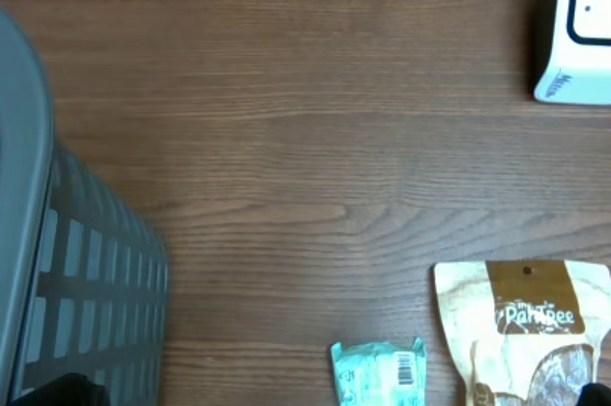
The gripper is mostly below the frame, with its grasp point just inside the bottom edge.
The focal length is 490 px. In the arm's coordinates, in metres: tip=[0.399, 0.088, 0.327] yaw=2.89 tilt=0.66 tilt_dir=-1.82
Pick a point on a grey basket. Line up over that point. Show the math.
Grey basket: at (8, 265)
Where the gripper would land: (335, 348)
Offset right in the picture ≈ -0.086 m
Offset up in the picture ≈ 0.030 m
Picture right, in the arm's axes = (cos(yaw), sin(yaw)) = (cos(2.89), sin(2.89)) = (-0.969, 0.249)
Picture up, in the arm's axes = (-sin(yaw), cos(yaw)) = (-0.249, -0.969)
Move = offset right × picture right + offset up × picture up = -0.086 × (-0.969, 0.249) + 0.030 × (-0.249, -0.969) = (0.076, -0.050) m
Goal = tip + move = (0.399, 0.088) + (0.076, -0.050) = (0.475, 0.038) m
Distance to move = √(0.076² + (-0.050)²) = 0.091 m
Lined up already (within 0.02 m)? 0.091 ≥ 0.02, so no
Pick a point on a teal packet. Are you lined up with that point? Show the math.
Teal packet: at (379, 370)
Where the gripper would land: (335, 348)
Offset right in the picture ≈ 0.036 m
Offset up in the picture ≈ -0.016 m
Picture right, in the arm's axes = (cos(yaw), sin(yaw)) = (cos(2.89), sin(2.89)) = (-0.969, 0.249)
Picture up, in the arm's axes = (-sin(yaw), cos(yaw)) = (-0.249, -0.969)
Move = offset right × picture right + offset up × picture up = 0.036 × (-0.969, 0.249) + (-0.016) × (-0.249, -0.969) = (-0.031, 0.024) m
Goal = tip + move = (0.399, 0.088) + (-0.031, 0.024) = (0.368, 0.112) m
Distance to move = √((-0.031)² + 0.024²) = 0.039 m
Lined up (within 0.02 m)? 0.039 ≥ 0.02, so no
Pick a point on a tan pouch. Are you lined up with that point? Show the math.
Tan pouch: at (531, 311)
Where the gripper would land: (335, 348)
Offset right in the picture ≈ 0.155 m
Offset up in the picture ≈ 0.031 m
Picture right, in the arm's axes = (cos(yaw), sin(yaw)) = (cos(2.89), sin(2.89)) = (-0.969, 0.249)
Picture up, in the arm's axes = (-sin(yaw), cos(yaw)) = (-0.249, -0.969)
Move = offset right × picture right + offset up × picture up = 0.155 × (-0.969, 0.249) + 0.031 × (-0.249, -0.969) = (-0.158, 0.009) m
Goal = tip + move = (0.399, 0.088) + (-0.158, 0.009) = (0.241, 0.097) m
Distance to move = √((-0.158)² + 0.009²) = 0.158 m
Lined up (within 0.02 m)? 0.158 ≥ 0.02, so no
